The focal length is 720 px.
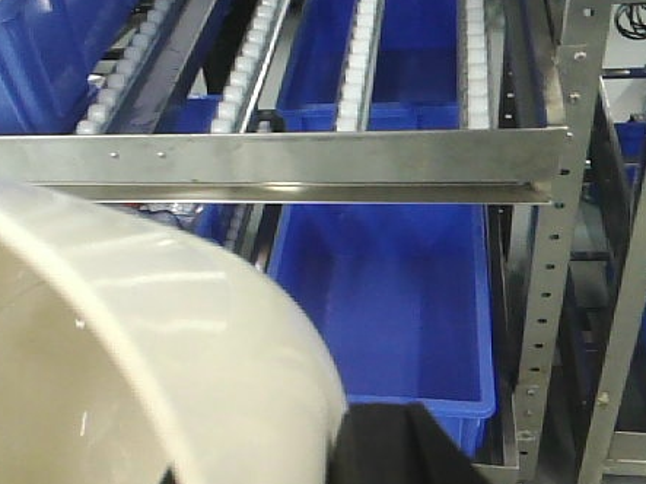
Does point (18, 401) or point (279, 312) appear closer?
point (279, 312)

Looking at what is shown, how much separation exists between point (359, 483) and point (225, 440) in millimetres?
22

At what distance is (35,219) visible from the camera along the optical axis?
0.083 metres

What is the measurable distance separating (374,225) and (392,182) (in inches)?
27.66

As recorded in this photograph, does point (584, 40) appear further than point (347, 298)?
No

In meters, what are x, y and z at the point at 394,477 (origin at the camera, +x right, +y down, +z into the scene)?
(0.009, 0.030, 0.092)

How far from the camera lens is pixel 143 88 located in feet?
3.038

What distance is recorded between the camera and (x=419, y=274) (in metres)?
1.453

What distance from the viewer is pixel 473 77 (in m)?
0.857

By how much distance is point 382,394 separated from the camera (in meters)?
1.261

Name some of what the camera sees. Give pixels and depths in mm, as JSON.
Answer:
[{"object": "glossy cream-white plastic bin", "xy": [59, 417], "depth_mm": 156}]

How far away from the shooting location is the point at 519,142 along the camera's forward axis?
2.408 feet

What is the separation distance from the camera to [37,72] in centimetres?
80.9

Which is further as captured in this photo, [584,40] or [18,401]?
[584,40]

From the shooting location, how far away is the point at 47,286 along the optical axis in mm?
155

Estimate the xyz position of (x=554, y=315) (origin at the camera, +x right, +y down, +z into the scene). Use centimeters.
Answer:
(32.5, 10.4, 102.2)

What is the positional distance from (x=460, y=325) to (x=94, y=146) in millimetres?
781

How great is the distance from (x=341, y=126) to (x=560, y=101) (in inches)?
9.10
